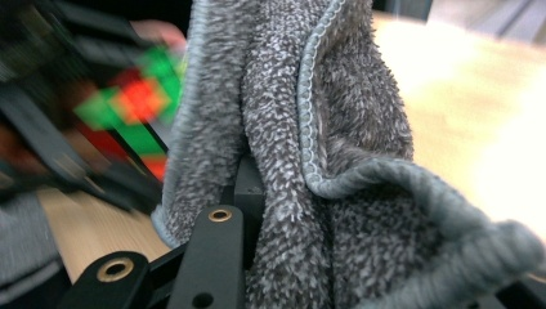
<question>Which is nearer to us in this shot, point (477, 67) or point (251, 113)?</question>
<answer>It's point (251, 113).</answer>
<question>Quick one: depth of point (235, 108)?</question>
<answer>About 94 mm.</answer>
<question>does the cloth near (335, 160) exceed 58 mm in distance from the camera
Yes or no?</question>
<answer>Yes</answer>
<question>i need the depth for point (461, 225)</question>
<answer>Looks like 52 mm.</answer>
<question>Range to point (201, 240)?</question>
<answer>Point (201, 240) sits about 62 mm away.</answer>
